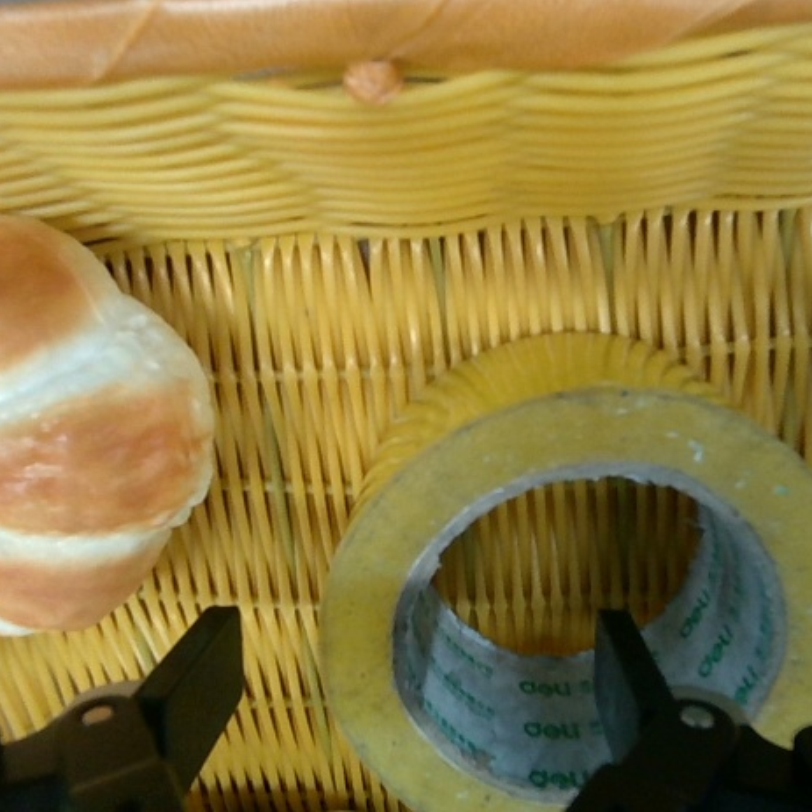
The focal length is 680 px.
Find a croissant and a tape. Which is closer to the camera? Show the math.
Croissant: at (44, 437), depth ≈ 12.9 cm
Tape: at (597, 569), depth ≈ 18.8 cm
Depths: 12.9 < 18.8
Closer: croissant
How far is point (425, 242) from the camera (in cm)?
16.5
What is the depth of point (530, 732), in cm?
16.8
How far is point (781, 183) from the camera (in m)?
0.147
